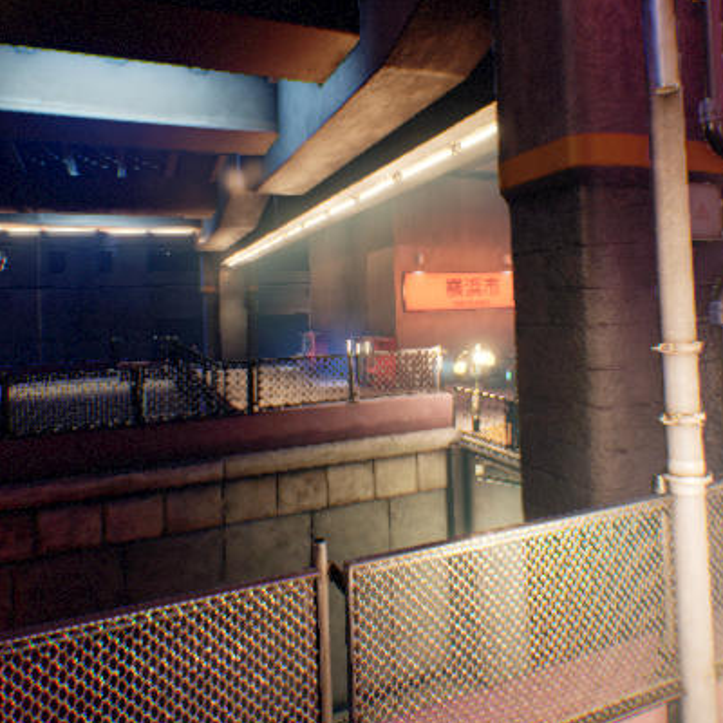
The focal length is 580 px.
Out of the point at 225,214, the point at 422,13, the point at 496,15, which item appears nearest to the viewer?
the point at 496,15

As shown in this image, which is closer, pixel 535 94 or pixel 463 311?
pixel 535 94

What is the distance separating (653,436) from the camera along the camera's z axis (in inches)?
230

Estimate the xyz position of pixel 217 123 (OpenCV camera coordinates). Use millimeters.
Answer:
(-3401, -5653, 13149)

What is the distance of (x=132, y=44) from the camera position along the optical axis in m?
8.78

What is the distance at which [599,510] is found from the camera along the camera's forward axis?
3.39 metres

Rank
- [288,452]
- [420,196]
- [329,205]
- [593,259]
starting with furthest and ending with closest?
[420,196], [329,205], [288,452], [593,259]

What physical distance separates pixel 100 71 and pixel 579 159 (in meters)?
11.3

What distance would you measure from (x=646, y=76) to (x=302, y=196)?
1462cm

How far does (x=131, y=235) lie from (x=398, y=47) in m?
39.1

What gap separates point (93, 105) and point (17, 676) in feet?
38.2

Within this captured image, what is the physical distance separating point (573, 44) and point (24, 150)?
68.6 ft

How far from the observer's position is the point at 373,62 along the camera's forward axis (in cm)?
824

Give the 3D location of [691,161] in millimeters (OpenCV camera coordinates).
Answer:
(3470, -2105, 5774)

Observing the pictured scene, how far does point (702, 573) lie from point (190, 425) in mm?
11243

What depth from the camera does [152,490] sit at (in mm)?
12859

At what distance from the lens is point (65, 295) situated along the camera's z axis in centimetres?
4274

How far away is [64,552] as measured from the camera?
12379mm

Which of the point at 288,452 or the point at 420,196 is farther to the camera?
the point at 420,196

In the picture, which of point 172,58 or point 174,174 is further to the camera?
point 174,174

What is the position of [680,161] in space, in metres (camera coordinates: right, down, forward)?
(1.96, -1.23, 3.37)

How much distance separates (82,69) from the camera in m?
12.0

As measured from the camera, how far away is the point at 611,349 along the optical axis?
5635mm
